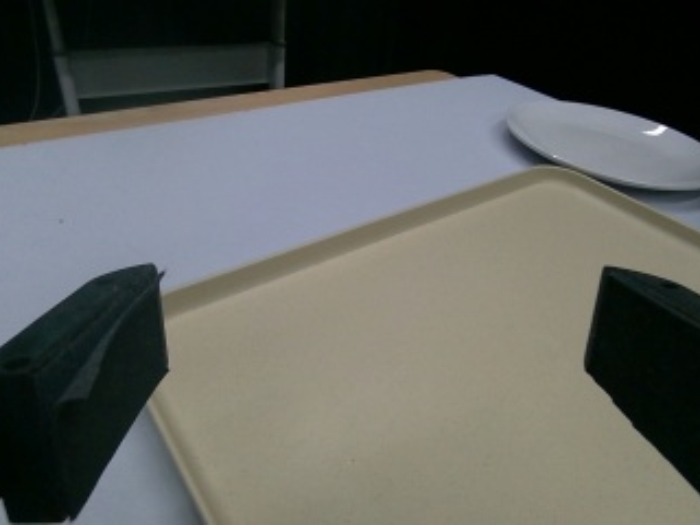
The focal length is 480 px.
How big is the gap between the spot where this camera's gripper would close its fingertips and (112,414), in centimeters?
6.1

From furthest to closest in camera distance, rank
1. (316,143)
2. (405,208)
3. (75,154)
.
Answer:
(316,143)
(75,154)
(405,208)

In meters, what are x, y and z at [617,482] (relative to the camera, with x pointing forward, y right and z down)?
(0.203, 0.112, 0.092)

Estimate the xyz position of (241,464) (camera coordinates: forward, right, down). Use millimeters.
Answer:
(186, -43, 80)

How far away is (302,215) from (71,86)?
4.990 ft

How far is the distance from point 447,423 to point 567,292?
0.137m

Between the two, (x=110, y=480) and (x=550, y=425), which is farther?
(x=550, y=425)

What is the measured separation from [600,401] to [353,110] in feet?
1.260

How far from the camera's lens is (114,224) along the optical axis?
0.990ft

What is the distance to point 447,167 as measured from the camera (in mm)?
431

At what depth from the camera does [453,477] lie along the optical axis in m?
0.195

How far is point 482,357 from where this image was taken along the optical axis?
250 mm

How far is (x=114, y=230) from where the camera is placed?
0.296 m

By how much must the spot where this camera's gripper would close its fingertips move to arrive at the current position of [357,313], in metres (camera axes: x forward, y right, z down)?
(0.149, -0.001, 0.021)

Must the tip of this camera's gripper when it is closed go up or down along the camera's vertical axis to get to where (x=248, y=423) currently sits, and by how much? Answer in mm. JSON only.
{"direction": "down", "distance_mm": 61}

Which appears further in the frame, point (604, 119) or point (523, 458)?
point (604, 119)

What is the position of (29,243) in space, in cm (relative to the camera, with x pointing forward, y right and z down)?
(27.6, -19.3, -1.1)

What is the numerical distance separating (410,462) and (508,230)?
0.206 metres

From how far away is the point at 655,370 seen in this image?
81mm

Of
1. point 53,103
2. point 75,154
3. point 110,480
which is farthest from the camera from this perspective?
point 53,103

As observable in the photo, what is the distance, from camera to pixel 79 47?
147.7cm

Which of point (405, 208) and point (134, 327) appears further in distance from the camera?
point (405, 208)

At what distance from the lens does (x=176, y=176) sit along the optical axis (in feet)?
1.183

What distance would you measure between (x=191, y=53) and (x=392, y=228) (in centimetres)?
165.4

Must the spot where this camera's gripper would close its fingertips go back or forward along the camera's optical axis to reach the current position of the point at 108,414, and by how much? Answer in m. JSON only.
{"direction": "back", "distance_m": 0.044}

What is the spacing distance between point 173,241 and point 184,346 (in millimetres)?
91

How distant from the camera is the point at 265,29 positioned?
1.802m
